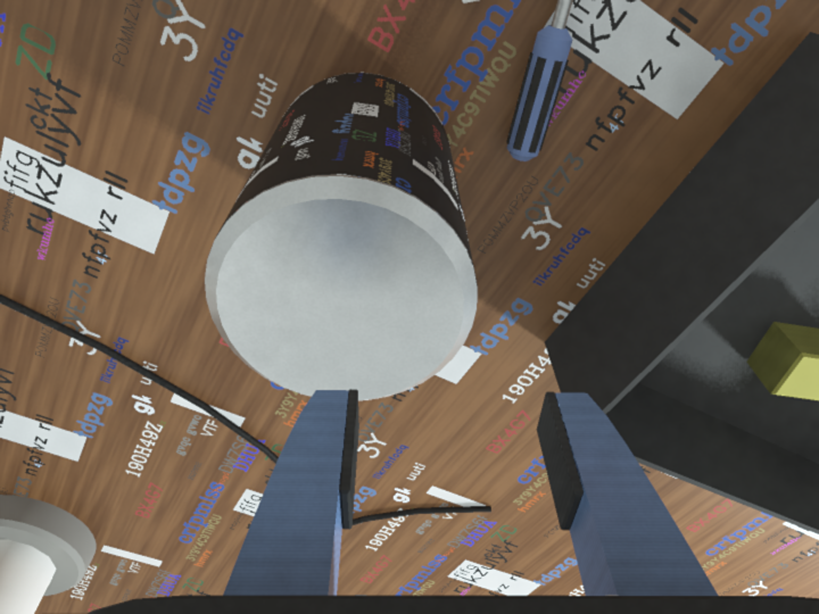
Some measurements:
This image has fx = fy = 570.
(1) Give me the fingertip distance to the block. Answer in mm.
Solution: Around 228 mm to the block.
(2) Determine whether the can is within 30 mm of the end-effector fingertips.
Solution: No.
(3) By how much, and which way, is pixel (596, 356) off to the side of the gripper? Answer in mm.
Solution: Probably 76 mm to the right.
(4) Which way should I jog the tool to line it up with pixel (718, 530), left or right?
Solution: I'd say right.
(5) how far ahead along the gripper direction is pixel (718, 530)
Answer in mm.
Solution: Close to 130 mm.
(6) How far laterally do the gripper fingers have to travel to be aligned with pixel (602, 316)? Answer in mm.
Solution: 81 mm to the right, more or less.
